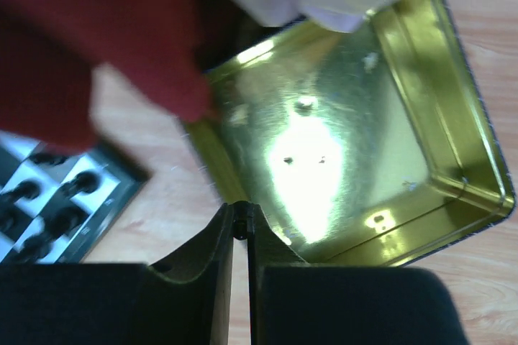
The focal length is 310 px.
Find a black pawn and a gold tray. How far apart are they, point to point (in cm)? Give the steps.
Black pawn: pixel (85, 183), depth ≈ 22.8 cm
Gold tray: pixel (352, 143), depth ≈ 24.1 cm
Gap across the image ≈ 20.4 cm
Depth gap = 24.1 − 22.8 = 1.3 cm
Total distance = √(gap across the image² + depth gap²) = √(20.4² + 1.3²) = 20.4 cm
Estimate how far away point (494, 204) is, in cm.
20.8
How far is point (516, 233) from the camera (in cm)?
25.4
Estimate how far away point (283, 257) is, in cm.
8.3
